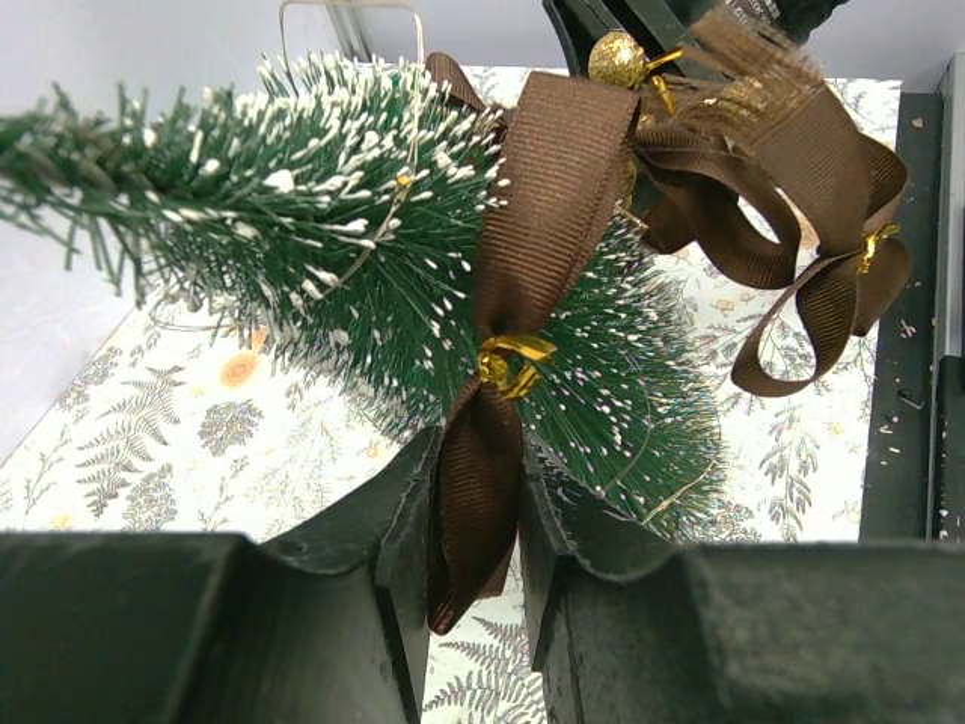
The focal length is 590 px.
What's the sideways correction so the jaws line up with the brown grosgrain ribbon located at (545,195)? The lateral move that lines the hand up with the brown grosgrain ribbon located at (545,195) is 13 millimetres to the right.
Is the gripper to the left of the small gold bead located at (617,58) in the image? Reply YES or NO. YES.
